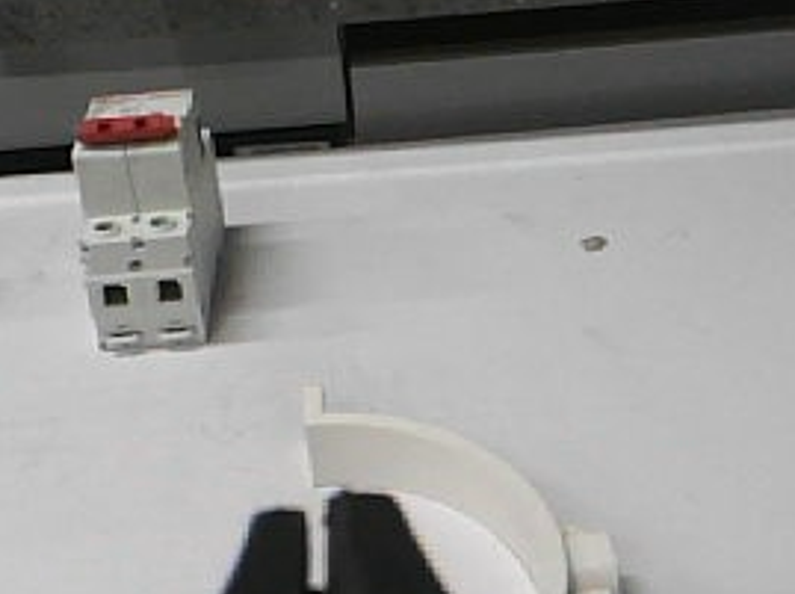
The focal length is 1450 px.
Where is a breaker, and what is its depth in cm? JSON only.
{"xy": [146, 229], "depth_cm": 45.8}
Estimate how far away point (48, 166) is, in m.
0.605
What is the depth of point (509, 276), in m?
0.491
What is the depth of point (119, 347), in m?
0.474
